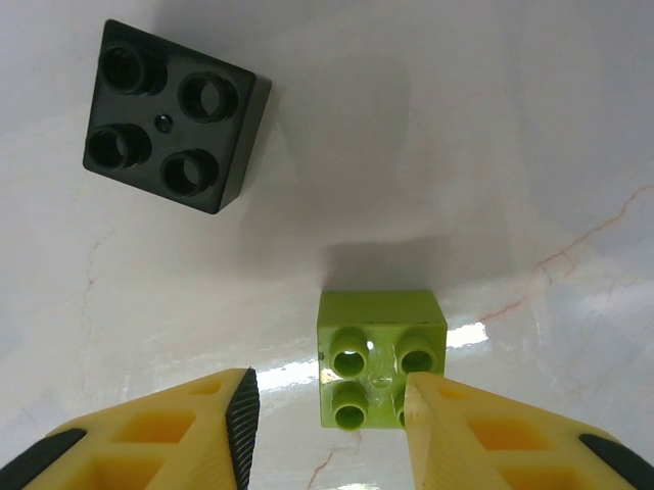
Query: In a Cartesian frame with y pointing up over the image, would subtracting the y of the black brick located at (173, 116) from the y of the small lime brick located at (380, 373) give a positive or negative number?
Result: negative
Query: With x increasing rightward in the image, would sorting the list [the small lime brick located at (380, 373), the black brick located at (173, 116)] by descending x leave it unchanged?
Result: yes
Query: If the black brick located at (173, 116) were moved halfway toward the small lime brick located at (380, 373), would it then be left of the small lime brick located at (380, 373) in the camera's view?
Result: yes
